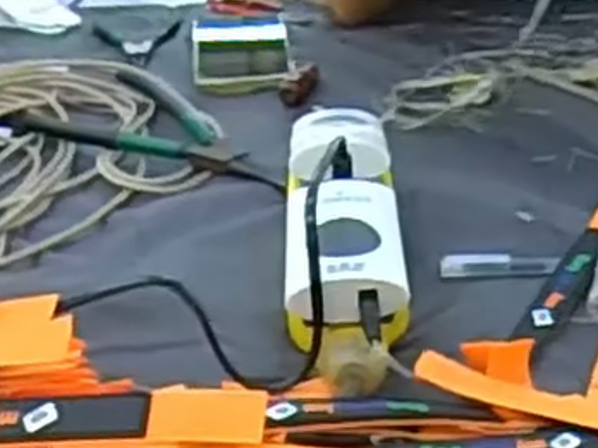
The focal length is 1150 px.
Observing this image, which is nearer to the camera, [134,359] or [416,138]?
[134,359]

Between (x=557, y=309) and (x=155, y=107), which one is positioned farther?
(x=155, y=107)

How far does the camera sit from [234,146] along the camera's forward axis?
0.750 m

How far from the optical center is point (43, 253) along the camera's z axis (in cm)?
66.2

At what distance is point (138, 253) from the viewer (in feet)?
2.128

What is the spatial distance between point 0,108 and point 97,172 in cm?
11.6

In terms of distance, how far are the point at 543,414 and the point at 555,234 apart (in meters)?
0.186

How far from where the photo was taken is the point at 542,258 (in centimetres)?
61.5

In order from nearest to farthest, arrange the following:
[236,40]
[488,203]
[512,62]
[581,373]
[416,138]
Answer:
[581,373], [488,203], [416,138], [512,62], [236,40]

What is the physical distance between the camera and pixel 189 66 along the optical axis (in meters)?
0.913

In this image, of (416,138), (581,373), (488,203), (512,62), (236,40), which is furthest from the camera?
(236,40)

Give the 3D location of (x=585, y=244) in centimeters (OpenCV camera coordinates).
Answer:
(15.3, 1.1, 60.8)

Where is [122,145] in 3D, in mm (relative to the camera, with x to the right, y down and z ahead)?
(-118, -53, 786)

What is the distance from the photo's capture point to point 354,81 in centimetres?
87.4

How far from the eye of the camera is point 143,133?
0.791 m

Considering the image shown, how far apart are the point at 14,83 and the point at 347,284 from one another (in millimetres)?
445

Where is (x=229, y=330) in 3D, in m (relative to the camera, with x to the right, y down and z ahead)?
(-0.034, 0.052, 0.561)

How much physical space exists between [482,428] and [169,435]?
125mm

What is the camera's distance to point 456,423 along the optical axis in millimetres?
460

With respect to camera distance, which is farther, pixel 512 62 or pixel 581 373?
pixel 512 62

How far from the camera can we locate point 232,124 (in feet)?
2.626

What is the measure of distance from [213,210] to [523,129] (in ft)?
0.762

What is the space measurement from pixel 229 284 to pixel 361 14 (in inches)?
17.26
